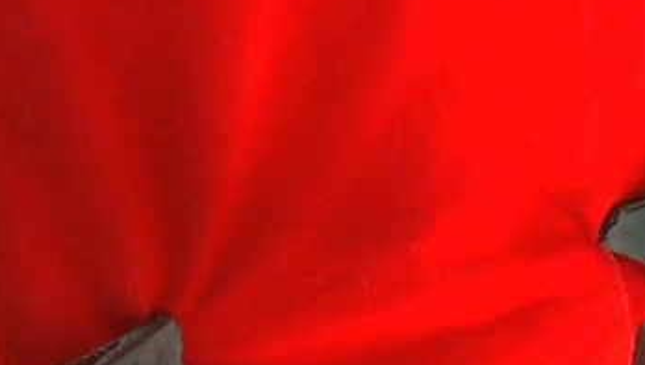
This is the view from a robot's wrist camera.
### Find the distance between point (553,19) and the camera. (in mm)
184 millimeters.

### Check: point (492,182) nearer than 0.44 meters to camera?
Yes.

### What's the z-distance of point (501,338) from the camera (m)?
0.193 meters.

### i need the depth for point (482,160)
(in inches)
7.1 inches.

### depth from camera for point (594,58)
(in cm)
19.7 centimeters.

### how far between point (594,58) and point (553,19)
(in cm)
2.0 centimeters.

